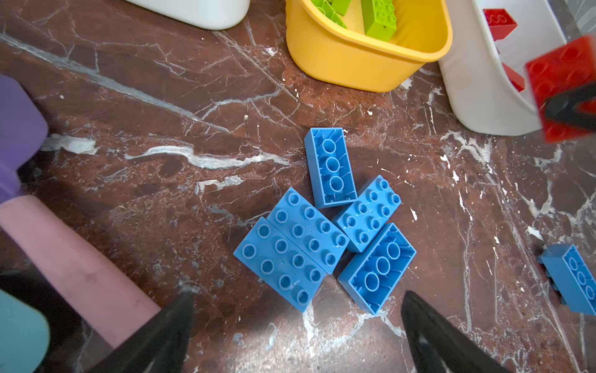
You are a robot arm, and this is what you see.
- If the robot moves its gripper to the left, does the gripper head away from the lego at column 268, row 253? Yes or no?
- No
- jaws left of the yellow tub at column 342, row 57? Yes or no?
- Yes
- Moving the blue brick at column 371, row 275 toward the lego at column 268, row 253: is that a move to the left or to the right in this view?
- Left
